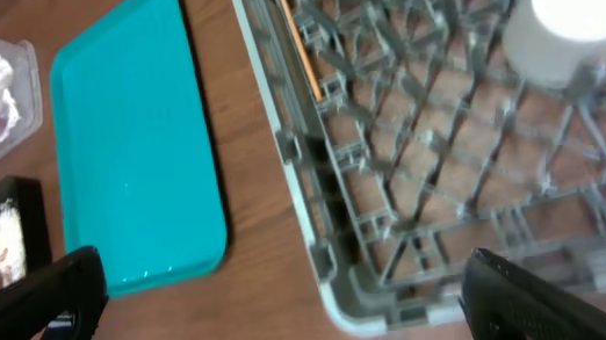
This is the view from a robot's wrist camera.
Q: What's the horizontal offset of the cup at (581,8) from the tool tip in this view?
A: 170 millimetres right.
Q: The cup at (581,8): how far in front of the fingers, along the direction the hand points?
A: About 152 millimetres.
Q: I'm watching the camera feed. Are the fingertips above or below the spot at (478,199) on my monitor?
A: Below.
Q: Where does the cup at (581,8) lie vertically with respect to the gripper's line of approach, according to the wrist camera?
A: 46 millimetres up.
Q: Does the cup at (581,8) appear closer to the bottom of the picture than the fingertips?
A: No.
